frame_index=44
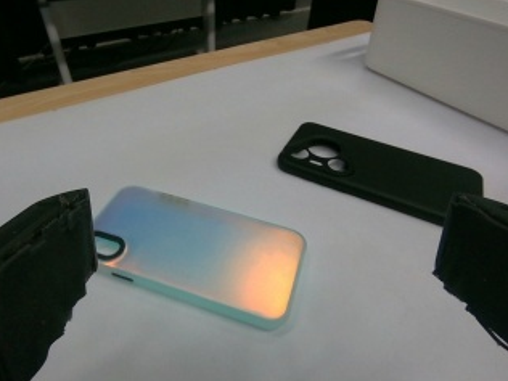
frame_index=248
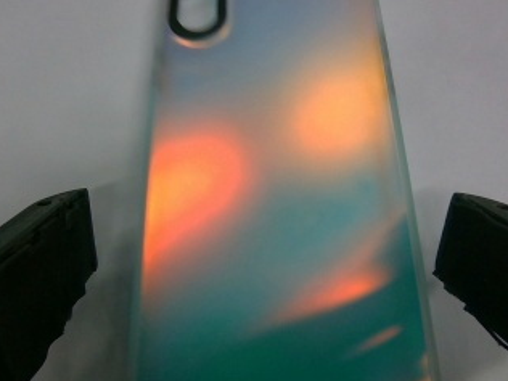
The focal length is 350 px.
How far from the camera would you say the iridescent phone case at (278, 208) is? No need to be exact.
Around 9 centimetres.
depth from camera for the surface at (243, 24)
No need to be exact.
Around 12 centimetres.
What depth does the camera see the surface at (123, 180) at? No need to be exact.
Around 10 centimetres.
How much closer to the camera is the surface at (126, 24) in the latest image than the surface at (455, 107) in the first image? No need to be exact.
28 centimetres.
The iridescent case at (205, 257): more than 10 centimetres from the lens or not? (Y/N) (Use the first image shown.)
Y.
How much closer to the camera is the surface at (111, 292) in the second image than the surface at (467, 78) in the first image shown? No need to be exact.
30 centimetres.
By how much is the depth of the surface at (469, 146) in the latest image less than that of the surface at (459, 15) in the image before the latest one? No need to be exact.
25 centimetres.
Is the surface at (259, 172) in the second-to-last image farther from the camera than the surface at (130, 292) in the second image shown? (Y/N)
Y.
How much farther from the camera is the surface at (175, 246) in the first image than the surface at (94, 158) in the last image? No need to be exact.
13 centimetres.
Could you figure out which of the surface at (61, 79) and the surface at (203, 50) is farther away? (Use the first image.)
The surface at (203, 50).
